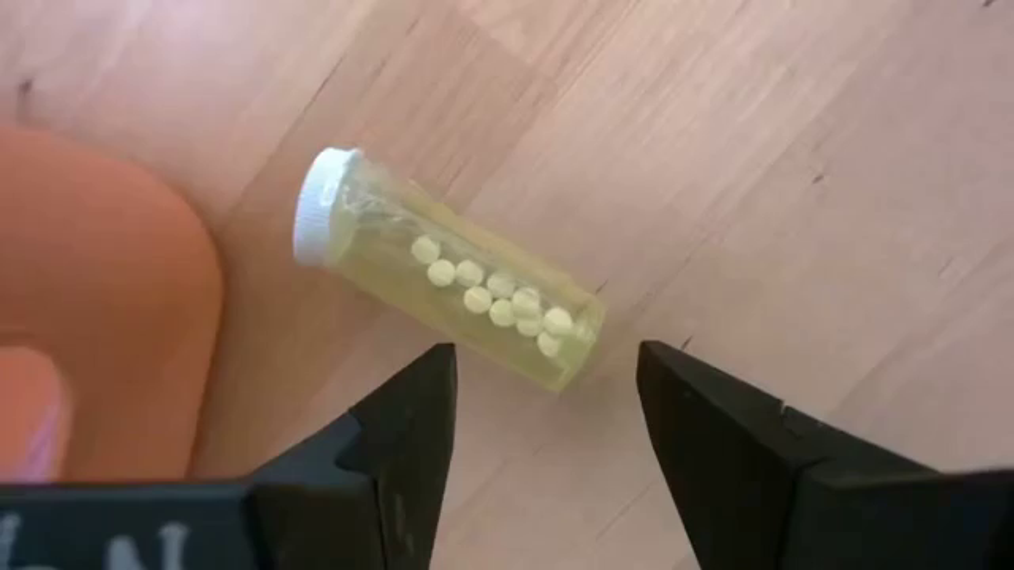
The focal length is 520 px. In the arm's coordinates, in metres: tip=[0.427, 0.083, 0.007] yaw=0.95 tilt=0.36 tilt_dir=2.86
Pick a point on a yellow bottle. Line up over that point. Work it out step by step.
Yellow bottle: at (452, 292)
Where the gripper would land: (555, 371)
Offset right in the picture ≈ -0.022 m
Offset up in the picture ≈ 0.016 m
Picture right, in the arm's axes = (cos(yaw), sin(yaw)) = (cos(0.95), sin(0.95)) = (0.582, 0.813)
Picture up, in the arm's axes = (-sin(yaw), cos(yaw)) = (-0.813, 0.582)
Move = offset right × picture right + offset up × picture up = -0.022 × (0.582, 0.813) + 0.016 × (-0.813, 0.582) = (-0.026, -0.009) m
Target = tip + move = (0.427, 0.083) + (-0.026, -0.009) = (0.401, 0.074) m
Length of the move = √((-0.026)² + (-0.009)²) = 0.028 m
Lined up before the move (within 0.02 m)? 0.028 ≥ 0.02, so no
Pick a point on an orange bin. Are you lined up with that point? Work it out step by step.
Orange bin: at (95, 301)
Where the gripper would land: (555, 371)
Offset right in the picture ≈ -0.074 m
Offset up in the picture ≈ 0.016 m
Picture right, in the arm's axes = (cos(yaw), sin(yaw)) = (cos(0.95), sin(0.95)) = (0.582, 0.813)
Picture up, in the arm's axes = (-sin(yaw), cos(yaw)) = (-0.813, 0.582)
Move = offset right × picture right + offset up × picture up = -0.074 × (0.582, 0.813) + 0.016 × (-0.813, 0.582) = (-0.056, -0.051) m
Target = tip + move = (0.427, 0.083) + (-0.056, -0.051) = (0.371, 0.032) m
Length of the move = √((-0.056)² + (-0.051)²) = 0.076 m
Lined up (within 0.02 m)? 0.076 ≥ 0.02, so no
